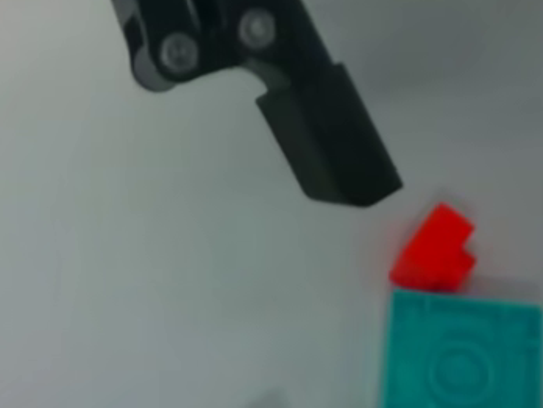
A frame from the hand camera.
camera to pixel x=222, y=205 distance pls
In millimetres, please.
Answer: 214 millimetres
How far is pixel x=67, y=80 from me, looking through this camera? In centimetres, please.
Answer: 22.4 centimetres
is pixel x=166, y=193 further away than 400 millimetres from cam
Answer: no
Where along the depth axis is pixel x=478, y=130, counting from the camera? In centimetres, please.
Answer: 22.3 centimetres
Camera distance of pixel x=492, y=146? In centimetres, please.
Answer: 22.2 centimetres
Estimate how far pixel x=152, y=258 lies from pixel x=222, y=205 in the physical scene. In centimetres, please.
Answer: 2.0 centimetres
